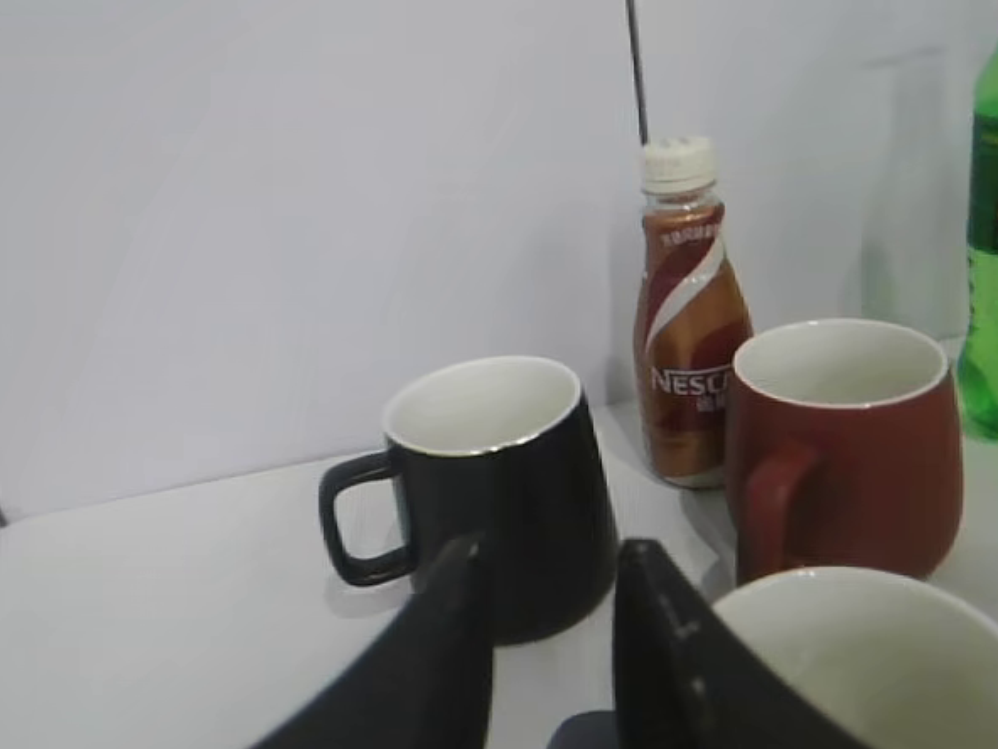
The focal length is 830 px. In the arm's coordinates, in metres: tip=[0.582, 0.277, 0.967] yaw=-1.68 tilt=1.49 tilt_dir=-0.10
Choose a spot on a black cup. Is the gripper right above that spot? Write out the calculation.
Black cup: at (872, 694)
Where the gripper would land: below the image
Offset right in the image ≈ 0.070 m
Offset up in the image ≈ 0.058 m
Image right, in the arm's axes = (cos(yaw), sin(yaw)) = (cos(-1.68), sin(-1.68)) = (-0.109, -0.994)
Image up, in the arm's axes = (-sin(yaw), cos(yaw)) = (0.994, -0.109)
Move = offset right × image right + offset up × image up = 0.070 × (-0.109, -0.994) + 0.058 × (0.994, -0.109) = (0.050, -0.076) m
New position = tip + move = (0.582, 0.277) + (0.050, -0.076) = (0.632, 0.201) m
Distance to move = √(0.050² + (-0.076)²) = 0.091 m
Lined up (within 0.02 m)? 0.091 ≥ 0.02, so no
